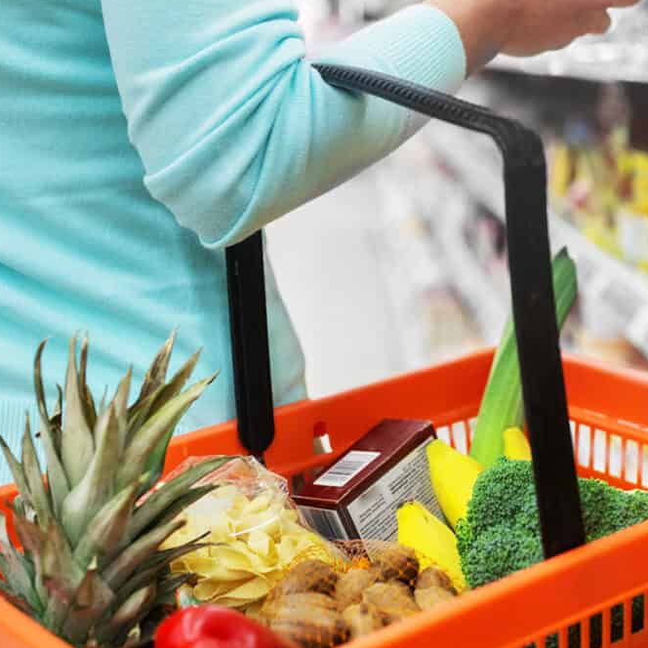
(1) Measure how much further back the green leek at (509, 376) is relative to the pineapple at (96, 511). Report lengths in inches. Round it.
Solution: 11
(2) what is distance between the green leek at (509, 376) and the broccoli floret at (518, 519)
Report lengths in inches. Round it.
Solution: 8
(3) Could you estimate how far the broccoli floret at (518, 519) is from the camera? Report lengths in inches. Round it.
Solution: 37
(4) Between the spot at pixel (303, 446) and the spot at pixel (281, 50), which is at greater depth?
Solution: spot at pixel (303, 446)
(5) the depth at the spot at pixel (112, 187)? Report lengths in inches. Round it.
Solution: 41
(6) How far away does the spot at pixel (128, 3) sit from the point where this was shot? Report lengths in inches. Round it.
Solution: 35
